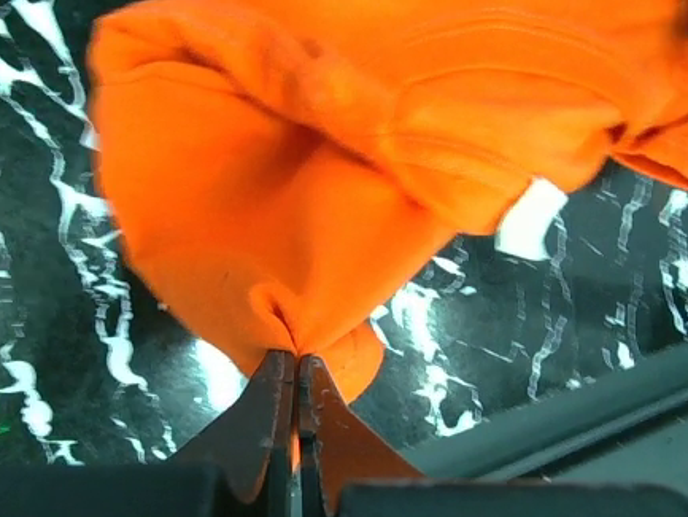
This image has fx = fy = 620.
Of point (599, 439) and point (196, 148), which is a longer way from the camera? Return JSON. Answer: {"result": "point (599, 439)"}
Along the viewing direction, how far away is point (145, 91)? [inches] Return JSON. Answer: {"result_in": 7.8}
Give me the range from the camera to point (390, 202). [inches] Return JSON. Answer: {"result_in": 8.0}
